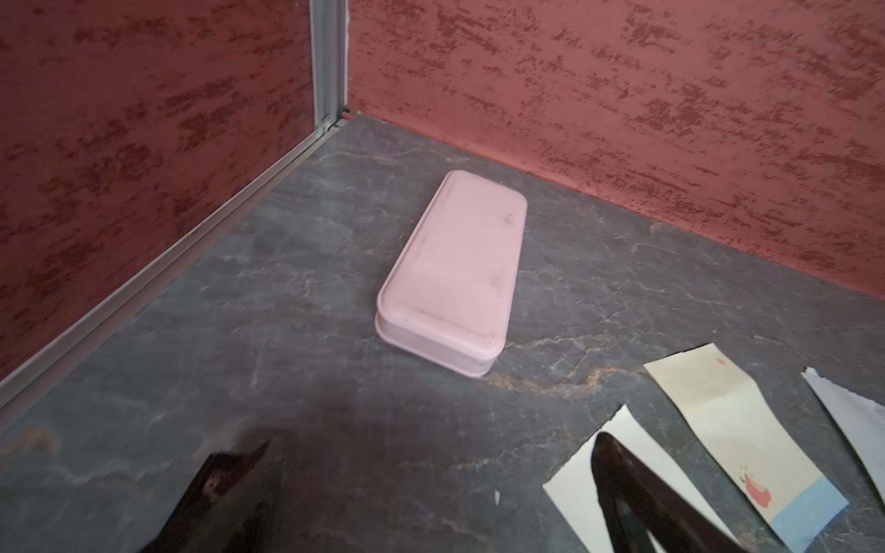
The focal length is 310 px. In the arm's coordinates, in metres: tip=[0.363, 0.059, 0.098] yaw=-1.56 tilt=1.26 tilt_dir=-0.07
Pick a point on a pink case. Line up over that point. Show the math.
Pink case: at (447, 291)
Going straight down, the gripper lands at: (398, 511)
Offset right in the image ≈ 0.019 m
Offset up in the image ≈ 0.115 m
Image right, in the arm's axes = (cos(yaw), sin(yaw)) = (cos(-1.56), sin(-1.56)) = (0.011, -1.000)
Image up, in the arm's axes = (-sin(yaw), cos(yaw)) = (1.000, 0.011)
Move = offset right × image right + offset up × image up = 0.019 × (0.011, -1.000) + 0.115 × (1.000, 0.011) = (0.115, -0.018) m
Goal = tip + move = (0.363, 0.059) + (0.115, -0.018) = (0.478, 0.041) m
Distance to move = √(0.115² + (-0.018)²) = 0.116 m
Lined up before moving (within 0.02 m)? 0.116 ≥ 0.02, so no
